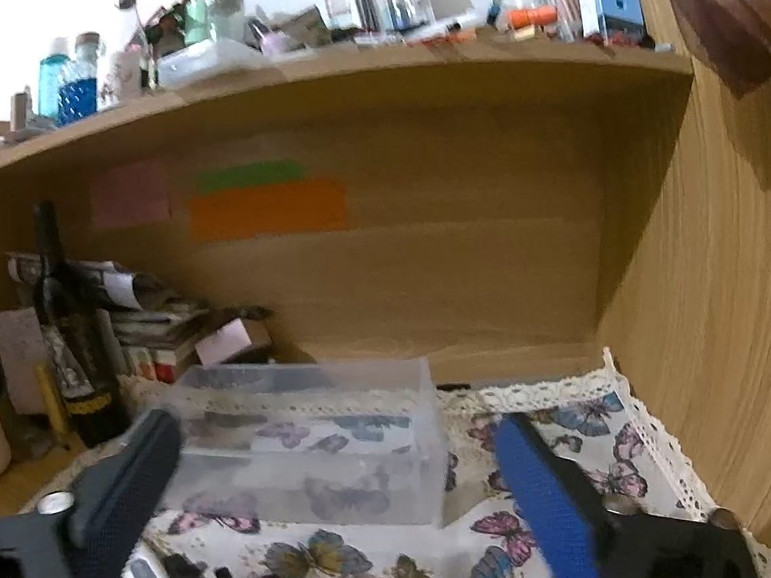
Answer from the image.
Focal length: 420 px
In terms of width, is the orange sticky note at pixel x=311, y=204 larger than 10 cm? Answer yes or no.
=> no
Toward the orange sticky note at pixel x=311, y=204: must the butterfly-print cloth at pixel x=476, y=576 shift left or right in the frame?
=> left
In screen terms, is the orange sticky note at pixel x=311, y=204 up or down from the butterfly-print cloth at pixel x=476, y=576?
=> up
